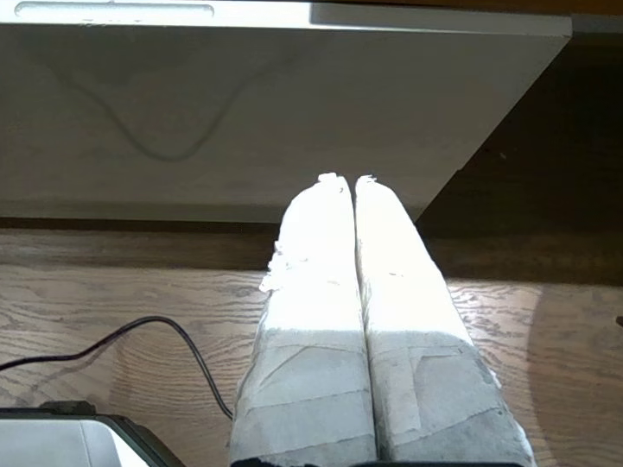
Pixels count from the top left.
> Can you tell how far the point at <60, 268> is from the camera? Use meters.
0.877
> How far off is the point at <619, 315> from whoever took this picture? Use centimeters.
86.2
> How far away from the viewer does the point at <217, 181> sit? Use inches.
24.5
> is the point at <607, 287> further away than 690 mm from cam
Yes
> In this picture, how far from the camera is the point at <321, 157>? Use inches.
21.3
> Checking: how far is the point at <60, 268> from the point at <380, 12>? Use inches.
28.4
